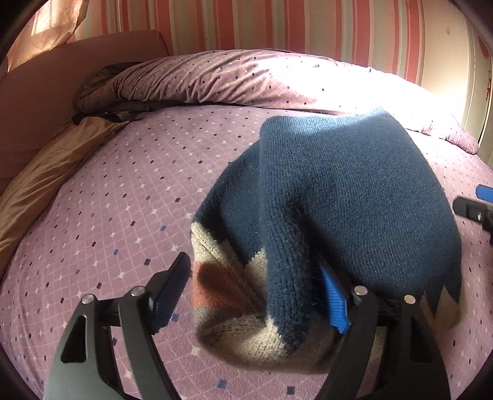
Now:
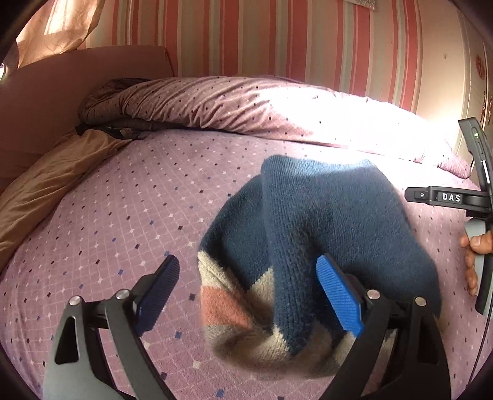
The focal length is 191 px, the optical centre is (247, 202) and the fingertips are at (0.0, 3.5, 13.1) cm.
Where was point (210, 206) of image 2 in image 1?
[209, 175]
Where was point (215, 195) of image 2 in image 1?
[214, 165]
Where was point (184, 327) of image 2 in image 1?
[181, 308]
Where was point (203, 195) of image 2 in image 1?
[202, 165]
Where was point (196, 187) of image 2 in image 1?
[194, 158]
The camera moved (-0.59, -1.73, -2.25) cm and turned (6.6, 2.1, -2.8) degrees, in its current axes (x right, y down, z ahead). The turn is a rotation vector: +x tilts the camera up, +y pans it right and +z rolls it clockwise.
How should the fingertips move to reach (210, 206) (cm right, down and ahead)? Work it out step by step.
Match in image 1: (209, 175)
Lens distortion: small
Corrected for the turn = (209, 175) rotated by (-6.6, -2.1, 2.8) degrees = (203, 195)
Parallax in y = 195 − 206 = -11 px
Pixels from centre = 195 − 202 = -7 px
Depth = (focal length × move down − pixels from centre × move ahead) / parallax = (191 × (-1.73) − (-7) × (-2.25)) / (-11) = (-330.43 − 15.75) / (-11) = -346.18 / (-11) = 31.5 cm
Right of the camera = (x − centre x) × depth / focal length = (210 − 247) × 31.5 / 191 = -6.1 cm
Down from the camera = (y − centre y) × depth / focal length = (206 − 202) × 31.5 / 191 = 0.7 cm
From the fingertips = (right, down, depth) − fingertips = (-6.1, 0.7, 31.5) − (0.0, 3.5, 13.1) = (-6.1, -2.8, 18.4) cm
Between the fingers? no
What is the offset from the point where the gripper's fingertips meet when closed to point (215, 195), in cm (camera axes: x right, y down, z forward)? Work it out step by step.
Match in image 1: (214, 165)
Lens distortion: small
Corrected for the turn = (214, 165) rotated by (-6.6, -2.1, 2.8) degrees = (209, 186)
Parallax in y = 186 − 195 = -9 px, too small to triangulate
Estimated depth ≈ 33.8 cm
Right of the camera = (x − centre x) × depth / focal length = (215 − 247) × 33.8 / 191 = -5.7 cm
Down from the camera = (y − centre y) × depth / focal length = (195 − 202) × 33.8 / 191 = -1.2 cm
From the fingertips = (right, down, depth) − fingertips = (-5.7, -1.2, 33.8) − (0.0, 3.5, 13.1) = (-5.7, -4.7, 20.7) cm
Between the fingers? no
